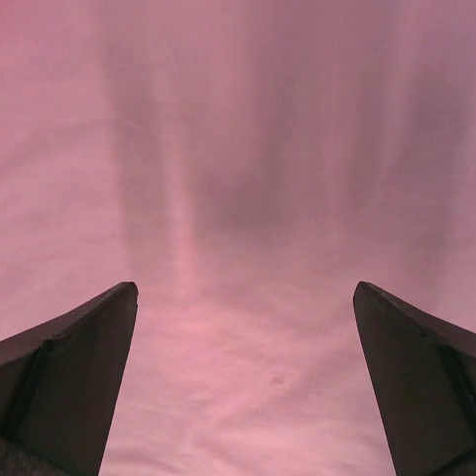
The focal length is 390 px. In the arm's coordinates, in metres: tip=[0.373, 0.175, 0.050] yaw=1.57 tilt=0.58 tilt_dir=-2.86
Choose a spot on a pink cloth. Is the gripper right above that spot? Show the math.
Pink cloth: pixel (243, 158)
Spot straight below the gripper: (259, 258)
Error right in the image ~ -0.006 m
Error up in the image ~ 0.047 m
Image right, in the arm's axes = (cos(yaw), sin(yaw)) = (cos(1.57), sin(1.57)) = (0.001, 1.000)
Image up, in the arm's axes = (-sin(yaw), cos(yaw)) = (-1.000, 0.001)
Move = error right * image right + error up * image up = -0.006 * (0.001, 1.000) + 0.047 * (-1.000, 0.001) = (-0.047, -0.006) m
New position = tip + move = (0.373, 0.175) + (-0.047, -0.006) = (0.326, 0.169) m
Length of the move = sqrt((-0.047)**2 + (-0.006)**2) = 0.047 m
Lined up (within 0.02 m)? 0.047 >= 0.02, so no
